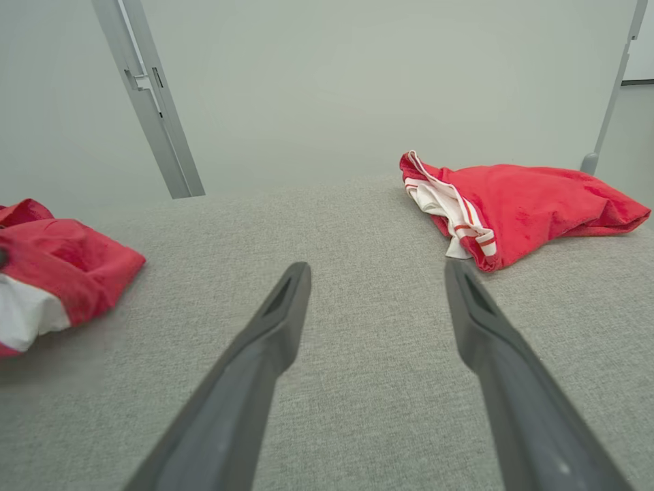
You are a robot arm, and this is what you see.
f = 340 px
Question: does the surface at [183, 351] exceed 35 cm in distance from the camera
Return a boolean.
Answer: false

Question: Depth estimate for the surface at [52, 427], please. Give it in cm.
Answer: ~20.4 cm

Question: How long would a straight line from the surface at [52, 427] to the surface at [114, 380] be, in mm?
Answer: ~38 mm

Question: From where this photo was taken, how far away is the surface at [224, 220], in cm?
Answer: ~38.0 cm

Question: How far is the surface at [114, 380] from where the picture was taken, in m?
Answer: ~0.223 m

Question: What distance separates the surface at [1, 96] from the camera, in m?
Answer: ~0.667 m

